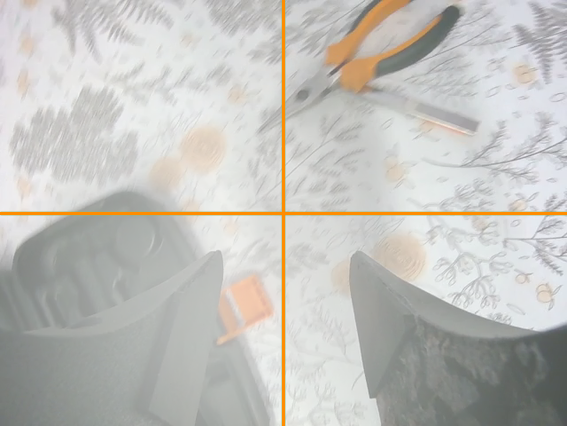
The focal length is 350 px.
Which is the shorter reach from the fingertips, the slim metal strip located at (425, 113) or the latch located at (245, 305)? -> latch
